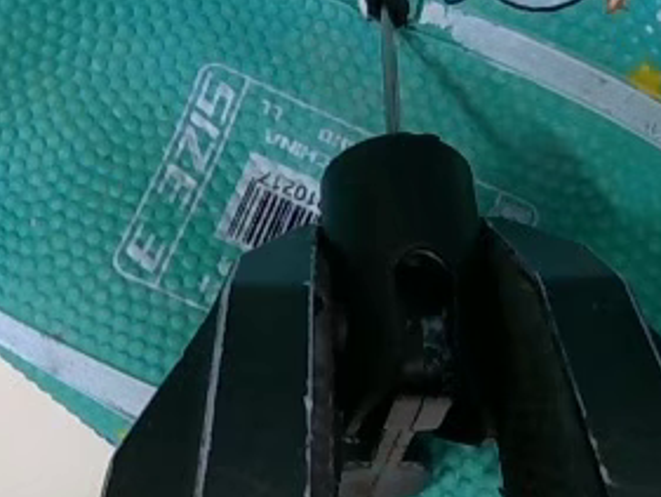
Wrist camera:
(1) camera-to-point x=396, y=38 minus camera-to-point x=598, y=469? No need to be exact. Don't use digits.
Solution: six centimetres
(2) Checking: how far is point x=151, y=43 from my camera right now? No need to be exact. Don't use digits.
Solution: twelve centimetres
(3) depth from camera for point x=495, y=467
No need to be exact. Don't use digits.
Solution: ten centimetres
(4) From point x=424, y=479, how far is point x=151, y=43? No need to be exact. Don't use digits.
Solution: seven centimetres
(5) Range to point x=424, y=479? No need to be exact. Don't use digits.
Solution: ten centimetres
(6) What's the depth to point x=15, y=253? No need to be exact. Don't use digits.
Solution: twelve centimetres
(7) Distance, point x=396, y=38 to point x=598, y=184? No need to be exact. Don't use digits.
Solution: three centimetres
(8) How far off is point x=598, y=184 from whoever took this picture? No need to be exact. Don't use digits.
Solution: eleven centimetres
